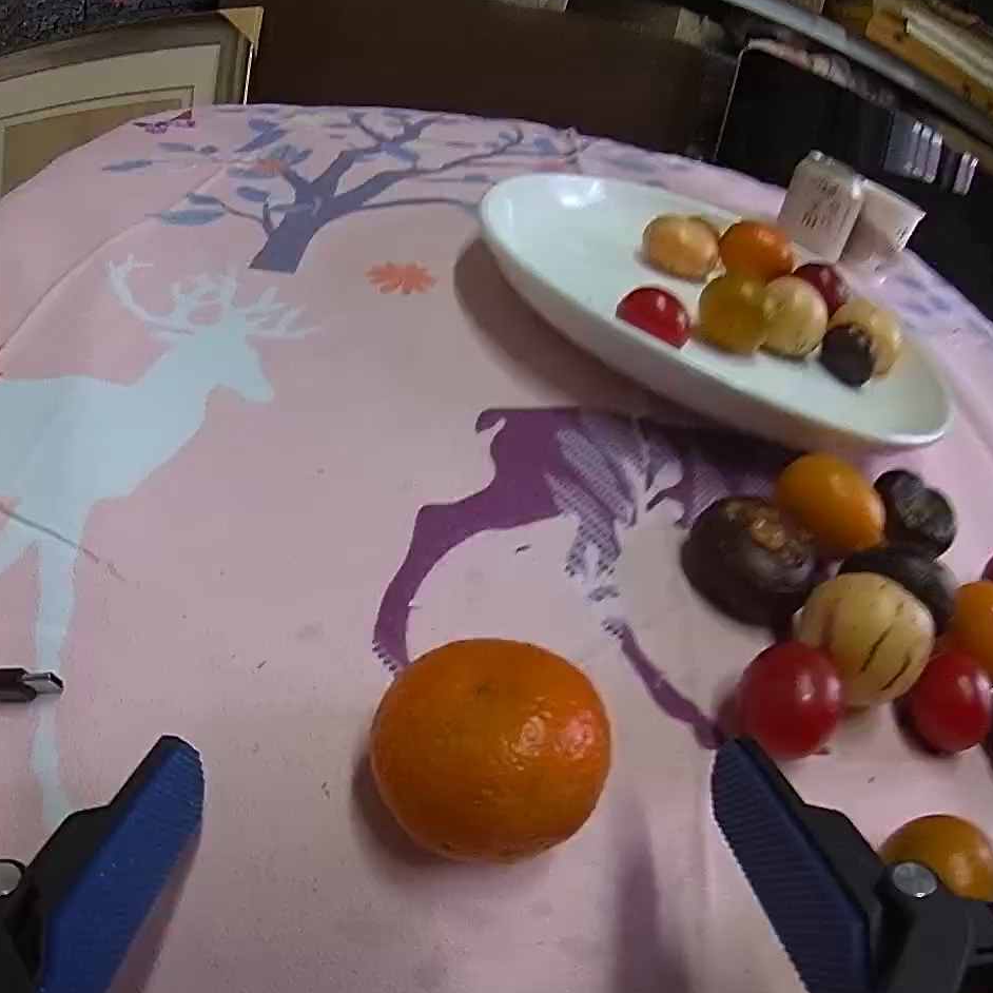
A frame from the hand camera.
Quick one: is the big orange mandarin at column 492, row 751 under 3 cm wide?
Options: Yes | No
No
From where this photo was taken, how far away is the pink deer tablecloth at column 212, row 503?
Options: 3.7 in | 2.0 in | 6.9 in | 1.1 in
6.9 in
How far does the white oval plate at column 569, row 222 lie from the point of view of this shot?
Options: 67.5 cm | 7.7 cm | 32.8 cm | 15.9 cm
32.8 cm
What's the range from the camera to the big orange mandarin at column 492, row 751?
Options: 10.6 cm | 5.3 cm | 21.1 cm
10.6 cm
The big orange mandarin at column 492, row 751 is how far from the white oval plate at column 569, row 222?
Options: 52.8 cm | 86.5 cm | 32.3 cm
32.3 cm
